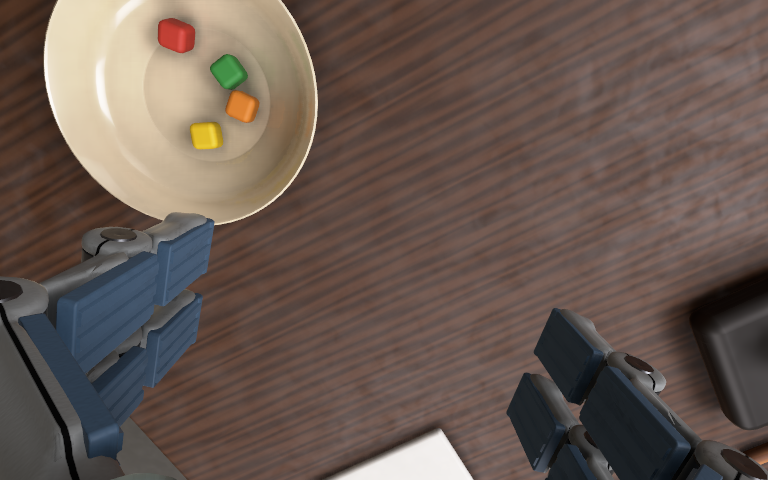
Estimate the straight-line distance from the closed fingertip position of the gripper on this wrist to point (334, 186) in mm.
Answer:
317

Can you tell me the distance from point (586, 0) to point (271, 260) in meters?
0.423

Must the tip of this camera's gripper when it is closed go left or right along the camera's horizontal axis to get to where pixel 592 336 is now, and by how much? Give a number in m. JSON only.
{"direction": "right", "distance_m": 0.069}

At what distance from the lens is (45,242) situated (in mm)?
464

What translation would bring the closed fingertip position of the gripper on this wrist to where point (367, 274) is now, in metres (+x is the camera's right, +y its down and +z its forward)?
(-0.015, 0.011, 0.331)

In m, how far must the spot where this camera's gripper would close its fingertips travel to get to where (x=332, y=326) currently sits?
0.365

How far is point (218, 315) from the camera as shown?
49.3 cm

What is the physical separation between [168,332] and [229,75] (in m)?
0.329

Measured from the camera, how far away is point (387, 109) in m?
0.421

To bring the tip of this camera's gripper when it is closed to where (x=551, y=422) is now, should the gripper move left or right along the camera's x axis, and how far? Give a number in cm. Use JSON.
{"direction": "right", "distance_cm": 5.7}

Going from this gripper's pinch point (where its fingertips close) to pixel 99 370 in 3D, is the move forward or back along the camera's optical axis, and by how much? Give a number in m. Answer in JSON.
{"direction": "back", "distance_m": 0.048}

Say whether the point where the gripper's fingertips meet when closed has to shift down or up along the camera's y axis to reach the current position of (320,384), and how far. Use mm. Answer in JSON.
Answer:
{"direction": "down", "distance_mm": 157}

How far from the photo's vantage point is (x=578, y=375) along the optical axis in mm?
121

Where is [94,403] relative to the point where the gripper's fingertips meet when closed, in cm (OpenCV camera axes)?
(-3.6, -0.8, -9.0)

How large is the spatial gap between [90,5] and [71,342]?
40.7 centimetres

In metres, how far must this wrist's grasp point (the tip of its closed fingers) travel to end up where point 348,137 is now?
0.318

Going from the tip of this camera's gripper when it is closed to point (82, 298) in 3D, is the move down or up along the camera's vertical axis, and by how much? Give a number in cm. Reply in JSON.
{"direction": "up", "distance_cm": 1.9}

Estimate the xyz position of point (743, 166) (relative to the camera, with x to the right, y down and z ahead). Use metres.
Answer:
(0.391, -0.080, 0.440)

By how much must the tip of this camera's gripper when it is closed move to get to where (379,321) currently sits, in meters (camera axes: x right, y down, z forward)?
(-0.001, 0.070, 0.350)

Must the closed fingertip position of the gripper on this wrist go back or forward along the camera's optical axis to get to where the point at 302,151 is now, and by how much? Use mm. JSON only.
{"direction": "forward", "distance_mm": 235}
